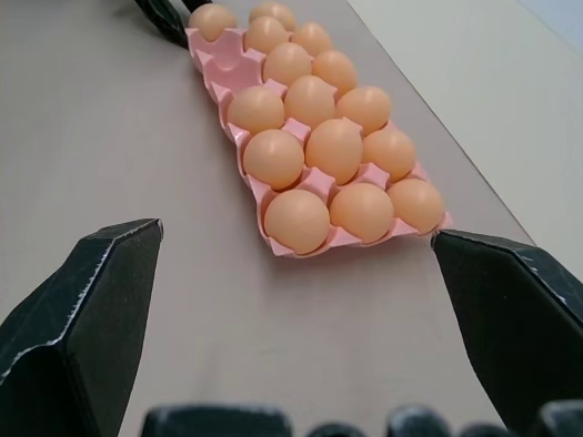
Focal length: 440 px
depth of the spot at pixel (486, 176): 14.6 in.
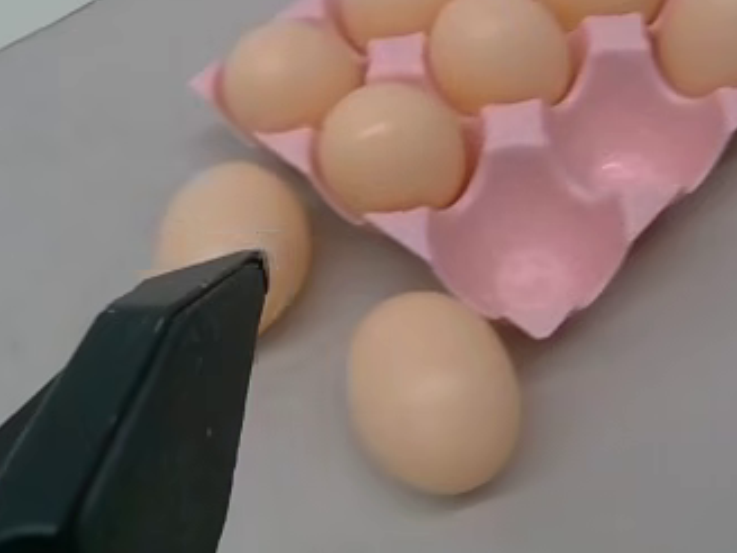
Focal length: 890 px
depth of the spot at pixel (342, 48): 9.9 in.
